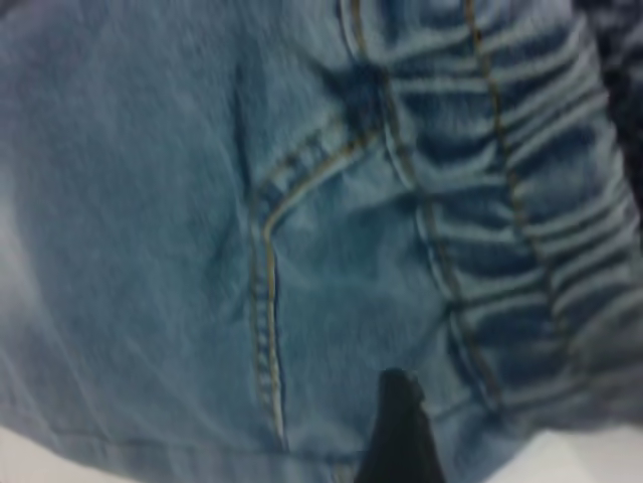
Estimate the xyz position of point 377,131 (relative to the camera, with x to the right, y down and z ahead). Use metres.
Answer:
(0.017, -0.032, 0.169)

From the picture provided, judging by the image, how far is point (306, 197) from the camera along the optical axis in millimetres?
188

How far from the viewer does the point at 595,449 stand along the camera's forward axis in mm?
167

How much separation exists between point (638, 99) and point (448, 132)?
0.04 metres

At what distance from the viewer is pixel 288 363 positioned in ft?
0.72

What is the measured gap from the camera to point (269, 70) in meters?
0.18

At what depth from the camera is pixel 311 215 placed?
0.19m

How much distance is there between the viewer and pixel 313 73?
175 millimetres

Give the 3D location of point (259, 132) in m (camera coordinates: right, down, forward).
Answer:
(-0.018, -0.036, 0.193)

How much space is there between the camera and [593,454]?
6.61 inches

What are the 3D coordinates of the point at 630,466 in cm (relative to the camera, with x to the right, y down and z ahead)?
(8.3, 5.8, 16.2)

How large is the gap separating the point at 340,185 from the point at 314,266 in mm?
31

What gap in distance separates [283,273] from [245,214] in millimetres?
24

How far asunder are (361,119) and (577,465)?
0.11 metres

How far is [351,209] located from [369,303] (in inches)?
1.23

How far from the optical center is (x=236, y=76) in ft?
0.63

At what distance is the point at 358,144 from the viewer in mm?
174

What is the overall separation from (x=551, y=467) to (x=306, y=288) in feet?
0.30
